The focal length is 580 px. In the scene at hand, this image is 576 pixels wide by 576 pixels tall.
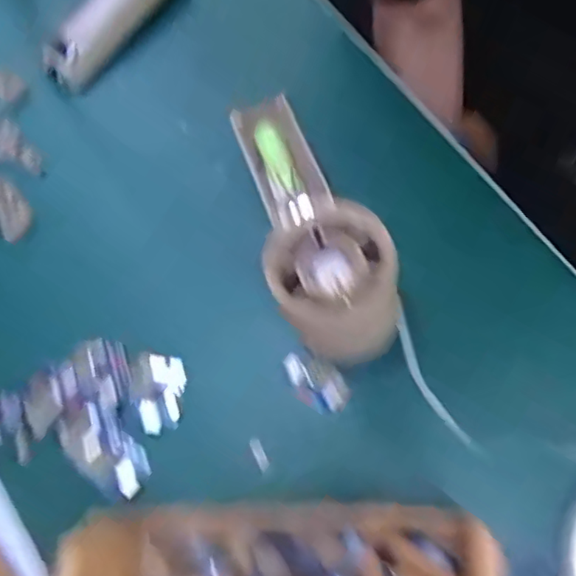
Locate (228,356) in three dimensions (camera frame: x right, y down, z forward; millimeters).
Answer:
(-46, 56, 478)

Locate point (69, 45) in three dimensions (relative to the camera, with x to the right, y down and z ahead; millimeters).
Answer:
(-130, -147, 382)

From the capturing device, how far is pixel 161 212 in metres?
0.417

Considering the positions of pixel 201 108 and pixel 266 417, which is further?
pixel 266 417

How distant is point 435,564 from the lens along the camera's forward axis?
0.243 m

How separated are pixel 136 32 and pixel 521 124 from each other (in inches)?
12.48

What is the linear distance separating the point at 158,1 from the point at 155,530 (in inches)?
12.39

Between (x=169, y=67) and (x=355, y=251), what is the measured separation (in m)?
0.204

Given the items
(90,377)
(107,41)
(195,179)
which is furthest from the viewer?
(195,179)

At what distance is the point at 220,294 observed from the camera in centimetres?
46.7

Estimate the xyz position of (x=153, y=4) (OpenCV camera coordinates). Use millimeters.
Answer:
(-83, -178, 388)

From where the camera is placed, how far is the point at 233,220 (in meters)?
0.458

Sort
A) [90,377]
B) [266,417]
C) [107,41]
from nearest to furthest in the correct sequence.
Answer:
[90,377], [107,41], [266,417]

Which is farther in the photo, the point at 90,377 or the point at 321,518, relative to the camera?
the point at 90,377

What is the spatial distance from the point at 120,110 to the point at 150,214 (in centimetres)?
6.9

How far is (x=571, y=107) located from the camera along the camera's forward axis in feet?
1.529

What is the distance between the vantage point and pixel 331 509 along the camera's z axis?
0.869 ft

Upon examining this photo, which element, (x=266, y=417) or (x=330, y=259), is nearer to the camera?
(x=330, y=259)

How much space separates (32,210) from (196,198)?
0.115 metres

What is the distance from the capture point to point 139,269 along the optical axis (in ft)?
1.372

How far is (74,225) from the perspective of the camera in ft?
1.222

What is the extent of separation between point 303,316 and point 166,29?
23.0cm

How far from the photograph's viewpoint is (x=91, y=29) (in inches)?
15.12
